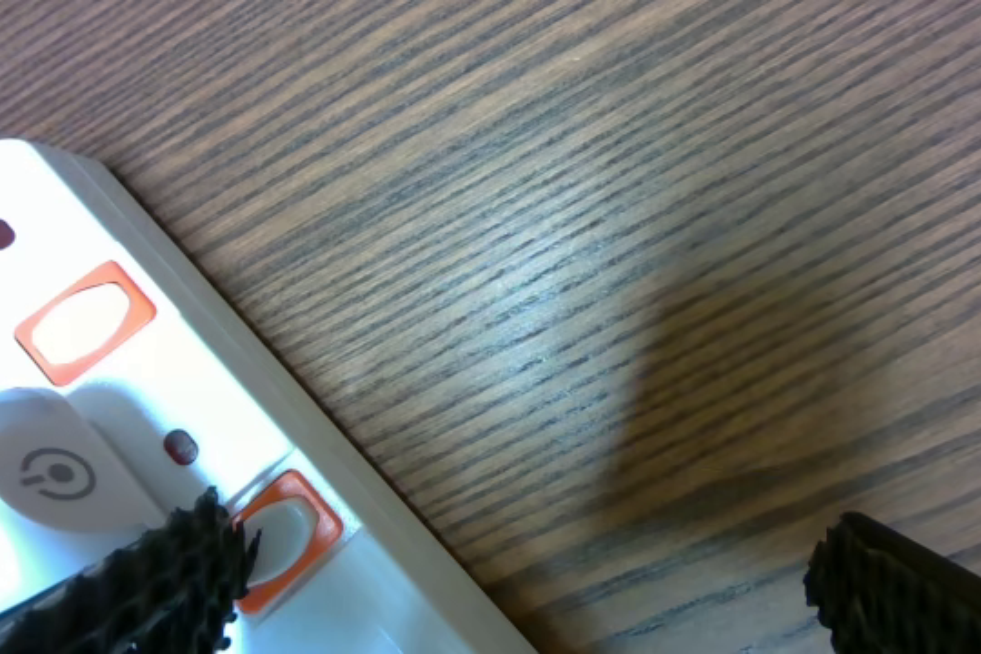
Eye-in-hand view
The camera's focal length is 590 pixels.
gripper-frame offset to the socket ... 8.5 cm to the left, 2.6 cm up, 2.6 cm forward.
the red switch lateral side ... Left.
